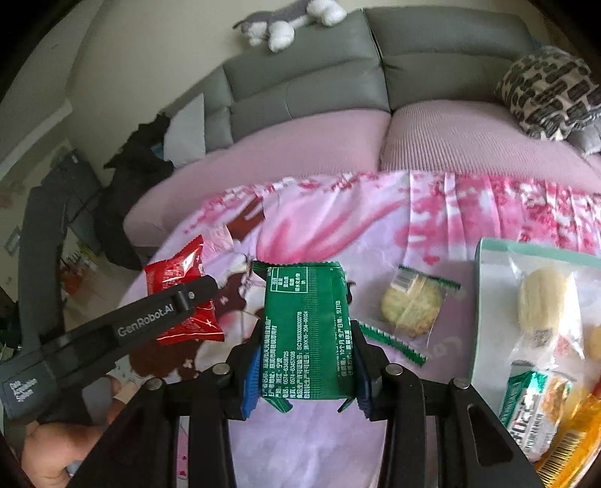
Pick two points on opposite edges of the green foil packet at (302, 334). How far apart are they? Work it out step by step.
Real size ≈ 3.8 cm
Edge pixels: (263, 337), (350, 331)
Apparent size = √((350 - 263)² + (337 - 331)²) = 87 px
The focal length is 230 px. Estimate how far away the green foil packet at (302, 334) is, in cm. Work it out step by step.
Depth = focal length · real size / apparent size = 230 · 3.8 / 87 = 10.0 cm
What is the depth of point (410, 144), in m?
0.379
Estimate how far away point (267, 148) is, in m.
0.630
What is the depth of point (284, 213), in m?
0.323
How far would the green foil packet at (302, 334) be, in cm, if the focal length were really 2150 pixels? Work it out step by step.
Depth = focal length · real size / apparent size = 2150 · 3.8 / 87 = 93.9 cm
